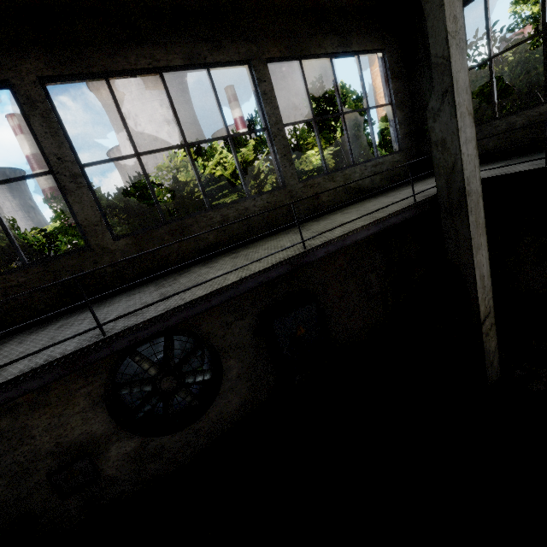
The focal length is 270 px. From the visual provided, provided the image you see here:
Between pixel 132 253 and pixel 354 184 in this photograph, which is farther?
pixel 354 184

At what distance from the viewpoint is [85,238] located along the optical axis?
15.4ft

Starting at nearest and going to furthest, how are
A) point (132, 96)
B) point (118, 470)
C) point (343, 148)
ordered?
point (118, 470)
point (343, 148)
point (132, 96)

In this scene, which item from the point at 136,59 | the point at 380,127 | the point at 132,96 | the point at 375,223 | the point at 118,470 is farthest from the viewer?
the point at 132,96

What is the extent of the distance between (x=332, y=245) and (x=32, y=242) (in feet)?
49.2

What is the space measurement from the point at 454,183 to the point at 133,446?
7.57m

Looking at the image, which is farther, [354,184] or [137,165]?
[137,165]

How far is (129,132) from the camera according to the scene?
4.85 metres

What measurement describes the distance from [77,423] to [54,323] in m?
2.00

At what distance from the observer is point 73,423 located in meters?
4.84

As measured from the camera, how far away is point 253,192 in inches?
471

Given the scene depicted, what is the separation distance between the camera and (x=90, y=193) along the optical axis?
4621 millimetres

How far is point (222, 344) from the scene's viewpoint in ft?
19.6

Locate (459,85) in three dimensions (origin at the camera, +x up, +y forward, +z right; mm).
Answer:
(2829, 4105, 2790)

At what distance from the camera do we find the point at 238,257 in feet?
15.8

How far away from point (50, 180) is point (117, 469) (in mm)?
79286

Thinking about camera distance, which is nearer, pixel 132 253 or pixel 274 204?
pixel 132 253

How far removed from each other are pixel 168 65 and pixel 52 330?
191 inches

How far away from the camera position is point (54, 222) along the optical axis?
14.4 m

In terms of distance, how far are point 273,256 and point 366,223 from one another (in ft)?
5.11

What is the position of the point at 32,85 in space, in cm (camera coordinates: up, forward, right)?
(286, 416, -367)

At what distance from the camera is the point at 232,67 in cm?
560

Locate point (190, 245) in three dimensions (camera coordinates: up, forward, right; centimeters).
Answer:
(55, 545, -166)
